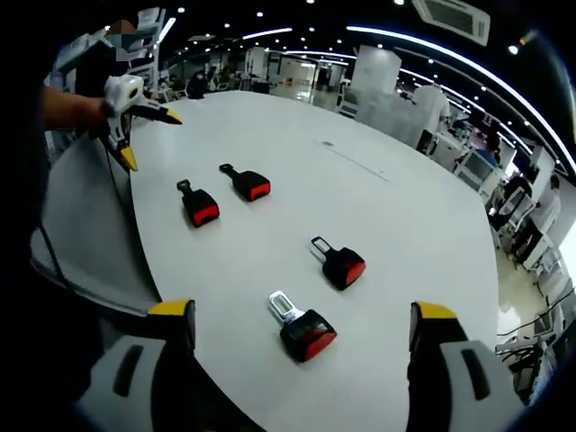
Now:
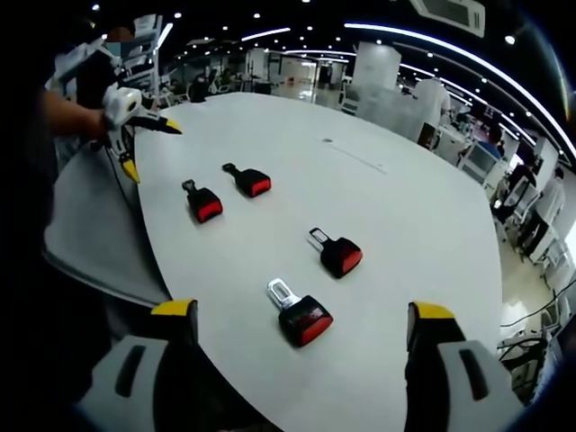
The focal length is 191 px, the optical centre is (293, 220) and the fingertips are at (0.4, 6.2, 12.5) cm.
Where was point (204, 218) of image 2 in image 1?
[200, 222]
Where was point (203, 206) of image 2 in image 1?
[199, 209]
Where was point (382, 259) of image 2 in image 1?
[384, 269]
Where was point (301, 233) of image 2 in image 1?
[301, 242]
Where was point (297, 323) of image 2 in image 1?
[300, 338]
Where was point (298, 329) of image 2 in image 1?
[301, 345]
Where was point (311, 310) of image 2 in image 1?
[315, 325]
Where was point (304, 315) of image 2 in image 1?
[308, 330]
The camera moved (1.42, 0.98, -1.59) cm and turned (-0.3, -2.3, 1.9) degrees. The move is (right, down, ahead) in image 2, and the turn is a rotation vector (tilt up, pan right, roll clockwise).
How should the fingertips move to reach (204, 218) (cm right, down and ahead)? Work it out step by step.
Match in image 1: (200, 222)
Lens distortion: small
With the camera's turn undone = (200, 222) rotated by (0.3, 2.3, -1.9) degrees = (209, 224)
Shift in y = 224 − 218 = 6 px, too small to triangulate
Depth ≈ 29.8 cm
Right of the camera ≈ -15.1 cm
Down from the camera ≈ -0.4 cm
From the fingertips = (right, down, depth) − fingertips = (-15.1, -0.4, 29.8) − (0.4, 6.2, 12.5) = (-15.5, -6.6, 17.3) cm
Is that point where the fingertips would close? no
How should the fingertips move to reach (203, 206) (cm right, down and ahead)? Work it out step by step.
Match in image 1: (199, 209)
Lens distortion: small
With the camera's turn undone = (199, 209) rotated by (0.3, 2.3, -1.9) degrees = (208, 211)
Shift in x = 208 − 203 = 5 px, too small to triangulate
Depth ≈ 29.2 cm
Right of the camera ≈ -15.0 cm
Down from the camera ≈ -2.4 cm
From the fingertips = (right, down, depth) − fingertips = (-15.0, -2.4, 29.2) − (0.4, 6.2, 12.5) = (-15.4, -8.6, 16.7) cm
Is that point where the fingertips would close? no
